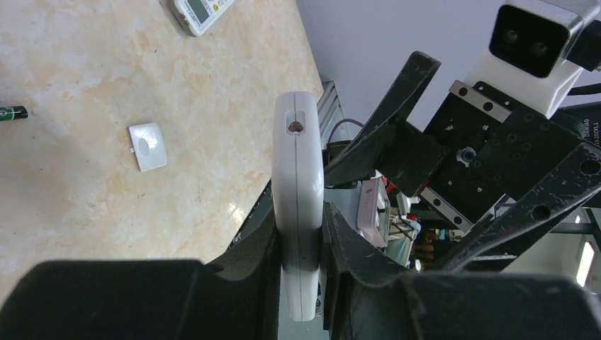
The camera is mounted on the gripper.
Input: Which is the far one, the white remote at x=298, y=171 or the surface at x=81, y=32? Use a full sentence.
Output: Between the white remote at x=298, y=171 and the surface at x=81, y=32, the object deeper in the scene is the surface at x=81, y=32.
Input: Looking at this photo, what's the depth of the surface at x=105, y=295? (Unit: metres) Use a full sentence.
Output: Measured from the camera, the surface at x=105, y=295 is 0.032 m away.
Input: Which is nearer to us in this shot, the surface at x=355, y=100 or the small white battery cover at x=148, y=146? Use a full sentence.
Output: Looking at the surface at x=355, y=100 and the small white battery cover at x=148, y=146, what sits nearer the lens is the small white battery cover at x=148, y=146.
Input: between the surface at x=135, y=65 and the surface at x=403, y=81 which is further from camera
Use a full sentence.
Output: Between the surface at x=135, y=65 and the surface at x=403, y=81, the greater distance from the camera belongs to the surface at x=135, y=65.
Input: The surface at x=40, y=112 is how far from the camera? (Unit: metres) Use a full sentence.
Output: From the lens, the surface at x=40, y=112 is about 0.248 m away.
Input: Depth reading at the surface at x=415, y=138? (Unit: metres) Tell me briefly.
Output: The surface at x=415, y=138 sits 0.234 m from the camera.
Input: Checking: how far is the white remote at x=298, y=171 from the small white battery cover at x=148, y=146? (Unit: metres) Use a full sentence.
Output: As the crow flies, the white remote at x=298, y=171 to the small white battery cover at x=148, y=146 is 0.285 m.
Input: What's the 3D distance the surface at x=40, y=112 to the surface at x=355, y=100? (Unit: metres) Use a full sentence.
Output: The surface at x=40, y=112 and the surface at x=355, y=100 are 0.715 m apart.
